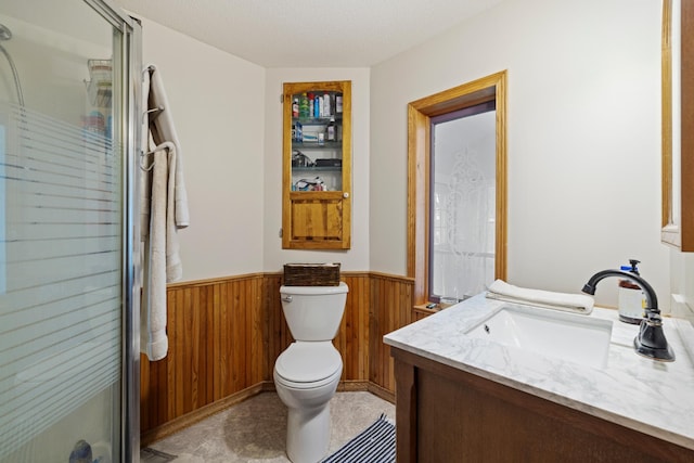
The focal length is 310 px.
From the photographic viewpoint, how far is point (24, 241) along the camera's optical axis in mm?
859

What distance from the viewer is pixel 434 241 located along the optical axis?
82.0 inches

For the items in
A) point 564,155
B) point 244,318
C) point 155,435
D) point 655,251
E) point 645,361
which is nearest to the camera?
point 645,361

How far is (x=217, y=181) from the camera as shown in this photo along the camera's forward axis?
80.1 inches

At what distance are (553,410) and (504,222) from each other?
110 centimetres

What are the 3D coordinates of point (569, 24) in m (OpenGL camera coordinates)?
(1.01, 0.94, -1.38)

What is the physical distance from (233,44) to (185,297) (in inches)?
65.0

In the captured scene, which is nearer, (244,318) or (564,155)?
(564,155)

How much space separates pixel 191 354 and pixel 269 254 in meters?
0.80

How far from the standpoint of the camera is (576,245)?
1362 millimetres

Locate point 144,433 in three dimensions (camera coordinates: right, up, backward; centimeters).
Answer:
(-112, -111, -169)

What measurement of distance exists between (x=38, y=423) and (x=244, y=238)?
1.40 metres

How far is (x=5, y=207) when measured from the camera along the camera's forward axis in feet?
2.67

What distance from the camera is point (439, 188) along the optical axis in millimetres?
2043

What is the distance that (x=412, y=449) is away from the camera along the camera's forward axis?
870 millimetres

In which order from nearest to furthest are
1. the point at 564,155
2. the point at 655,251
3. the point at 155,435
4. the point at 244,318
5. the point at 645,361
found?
the point at 645,361
the point at 655,251
the point at 564,155
the point at 155,435
the point at 244,318

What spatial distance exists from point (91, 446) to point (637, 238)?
2172 mm

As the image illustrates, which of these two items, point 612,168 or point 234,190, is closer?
point 612,168

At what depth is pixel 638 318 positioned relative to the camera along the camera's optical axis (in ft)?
3.45

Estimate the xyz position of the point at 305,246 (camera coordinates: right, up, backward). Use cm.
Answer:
(-31, -11, -223)

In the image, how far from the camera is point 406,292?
202 centimetres

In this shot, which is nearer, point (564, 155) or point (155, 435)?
point (564, 155)

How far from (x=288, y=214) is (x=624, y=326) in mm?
1877
